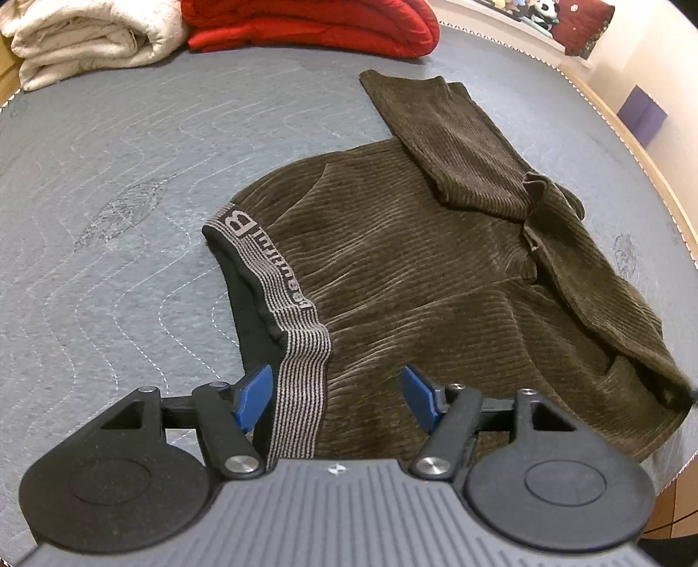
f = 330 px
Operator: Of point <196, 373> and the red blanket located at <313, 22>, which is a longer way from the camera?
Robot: The red blanket located at <313, 22> is the more distant one.
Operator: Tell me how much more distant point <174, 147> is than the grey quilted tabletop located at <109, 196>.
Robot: 53 mm.
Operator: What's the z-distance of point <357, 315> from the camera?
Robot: About 288 mm from the camera.
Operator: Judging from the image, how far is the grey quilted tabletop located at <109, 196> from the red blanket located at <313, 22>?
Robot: I get 591 mm.
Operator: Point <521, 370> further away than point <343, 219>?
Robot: No
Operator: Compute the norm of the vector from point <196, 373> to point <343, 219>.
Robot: About 222 mm, straight-line.
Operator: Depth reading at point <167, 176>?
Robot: The camera is 378 mm from point <167, 176>.
